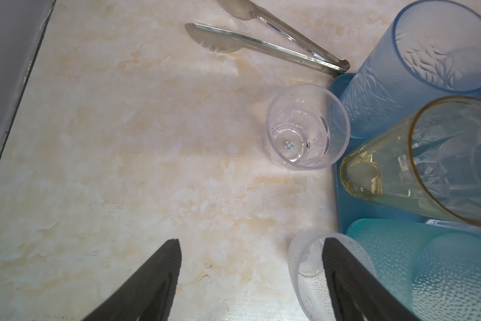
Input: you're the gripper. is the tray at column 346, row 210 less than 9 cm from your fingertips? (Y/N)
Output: N
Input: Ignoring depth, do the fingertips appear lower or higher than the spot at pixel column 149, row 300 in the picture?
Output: higher
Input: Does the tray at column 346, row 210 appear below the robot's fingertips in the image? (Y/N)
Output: N
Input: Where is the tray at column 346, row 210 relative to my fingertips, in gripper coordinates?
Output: right 12.7 cm, then down 9.7 cm, then forward 12.3 cm
